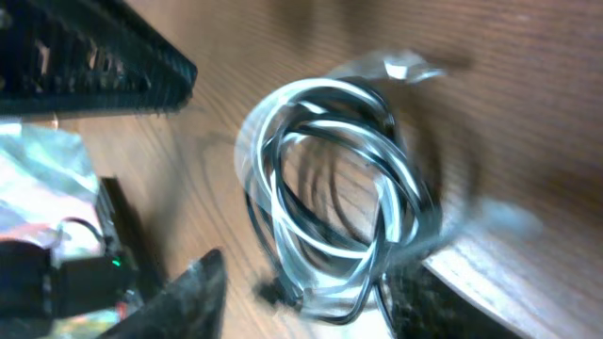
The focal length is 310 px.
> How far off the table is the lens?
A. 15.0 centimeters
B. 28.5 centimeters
A
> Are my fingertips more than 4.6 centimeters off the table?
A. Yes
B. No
A
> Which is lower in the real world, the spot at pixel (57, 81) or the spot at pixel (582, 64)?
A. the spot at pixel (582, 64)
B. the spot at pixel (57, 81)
A
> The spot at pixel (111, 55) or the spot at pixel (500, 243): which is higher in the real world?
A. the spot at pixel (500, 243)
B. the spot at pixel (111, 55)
B
